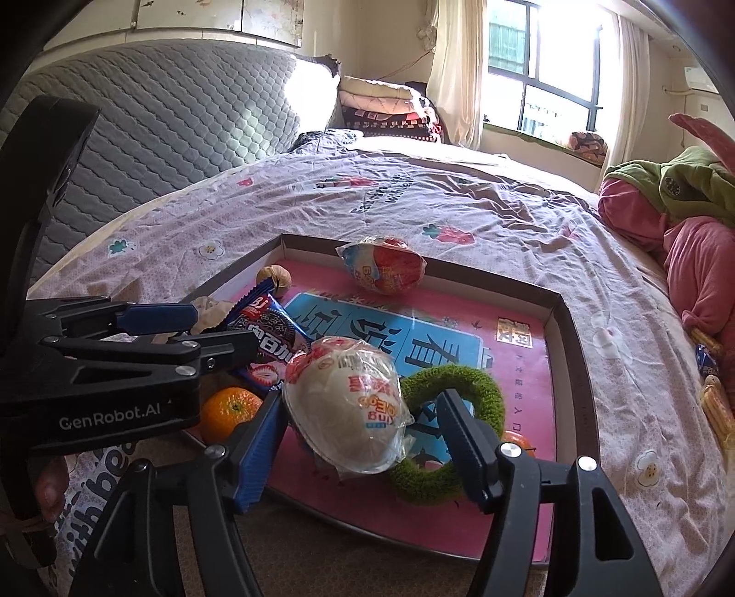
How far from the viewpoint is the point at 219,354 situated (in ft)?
0.363

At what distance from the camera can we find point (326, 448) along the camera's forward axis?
0.093 m

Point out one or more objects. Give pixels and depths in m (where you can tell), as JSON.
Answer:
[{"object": "wrapped white-and-red egg toy", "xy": [349, 404], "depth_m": 0.096}, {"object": "green fuzzy ring", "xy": [478, 400]}]

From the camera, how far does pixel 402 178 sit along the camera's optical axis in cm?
56.2

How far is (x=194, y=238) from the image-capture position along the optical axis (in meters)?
0.325

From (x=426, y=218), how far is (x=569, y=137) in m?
2.663

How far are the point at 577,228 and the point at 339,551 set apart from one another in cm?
62.0

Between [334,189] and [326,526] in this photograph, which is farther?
[334,189]

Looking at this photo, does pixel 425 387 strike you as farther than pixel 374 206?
No

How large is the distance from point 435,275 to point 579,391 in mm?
163

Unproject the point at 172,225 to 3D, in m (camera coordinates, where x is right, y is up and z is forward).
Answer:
(-0.332, 0.166, 0.383)

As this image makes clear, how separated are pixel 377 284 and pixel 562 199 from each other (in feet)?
2.347

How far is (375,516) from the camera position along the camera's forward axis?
0.364 ft

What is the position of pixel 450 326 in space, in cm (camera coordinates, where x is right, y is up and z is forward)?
(6.9, -0.4, 22.0)

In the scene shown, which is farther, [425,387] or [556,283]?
[556,283]

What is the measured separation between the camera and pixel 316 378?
4.09 inches

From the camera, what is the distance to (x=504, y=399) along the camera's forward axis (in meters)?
0.164

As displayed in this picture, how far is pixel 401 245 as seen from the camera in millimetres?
222
